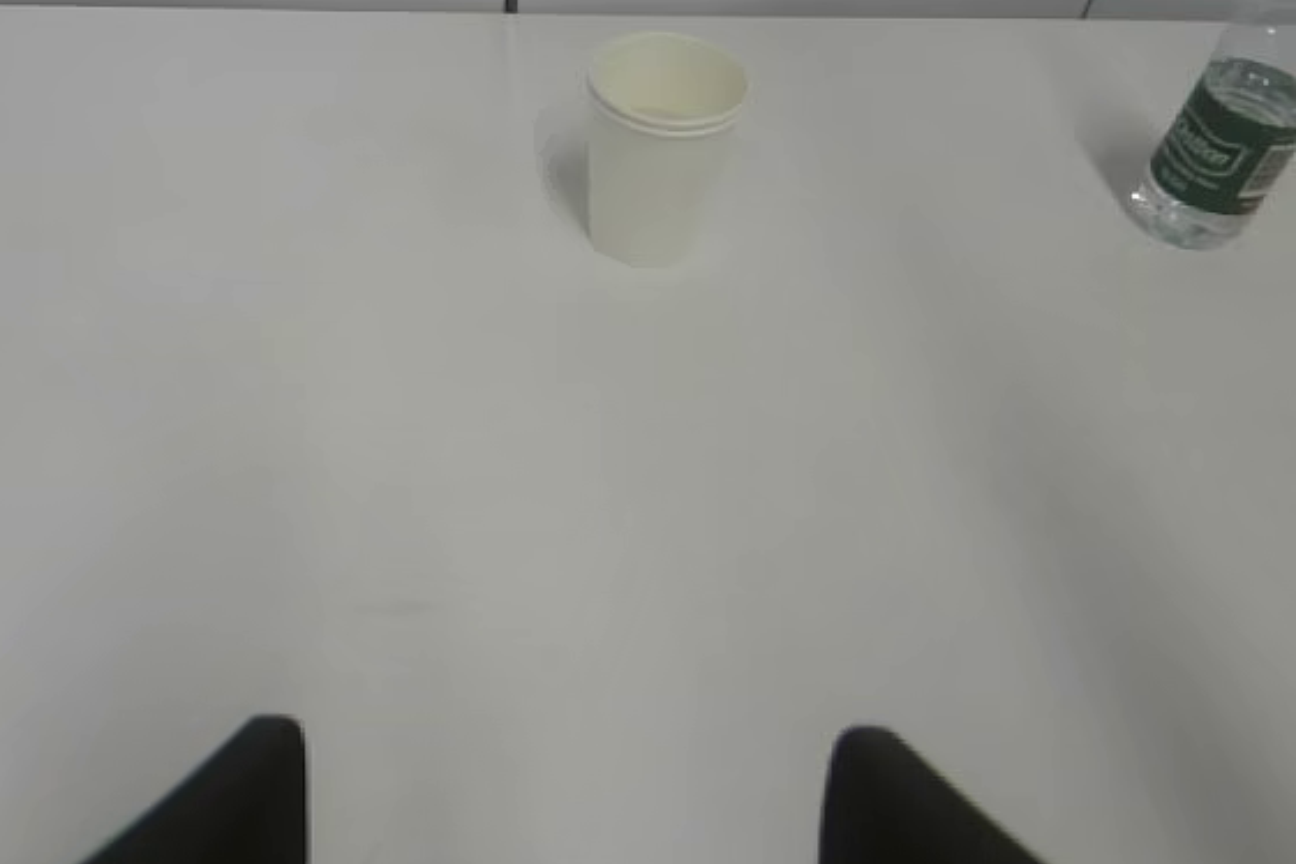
| width of the paper cup in scene | 0.060 metres |
| the paper cup depth | 0.534 metres |
| the paper cup maximum length | 0.102 metres |
